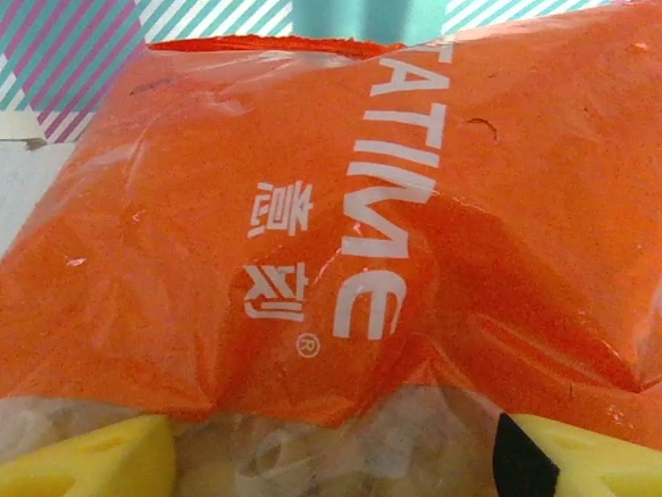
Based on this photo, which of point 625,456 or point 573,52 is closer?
point 625,456

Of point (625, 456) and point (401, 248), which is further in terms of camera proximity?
point (401, 248)

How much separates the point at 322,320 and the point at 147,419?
34mm

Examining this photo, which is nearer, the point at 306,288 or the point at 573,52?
the point at 306,288

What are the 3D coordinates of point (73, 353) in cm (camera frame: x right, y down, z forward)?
(-4.8, 1.9, 9.6)

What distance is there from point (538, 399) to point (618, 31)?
9.1cm

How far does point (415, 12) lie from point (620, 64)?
0.197 metres

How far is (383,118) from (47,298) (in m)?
0.077

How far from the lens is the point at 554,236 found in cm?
9.9

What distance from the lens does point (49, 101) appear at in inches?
13.29

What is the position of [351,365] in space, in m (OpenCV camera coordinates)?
(0.004, 0.021, 0.095)

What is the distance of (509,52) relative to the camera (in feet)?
0.396

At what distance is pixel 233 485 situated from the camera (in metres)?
0.092

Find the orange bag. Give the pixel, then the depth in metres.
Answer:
(374, 233), 0.097 metres

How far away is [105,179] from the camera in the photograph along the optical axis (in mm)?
115

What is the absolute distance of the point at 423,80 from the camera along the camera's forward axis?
0.377ft

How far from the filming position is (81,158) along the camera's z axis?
0.128m

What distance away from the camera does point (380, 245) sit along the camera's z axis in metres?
0.096
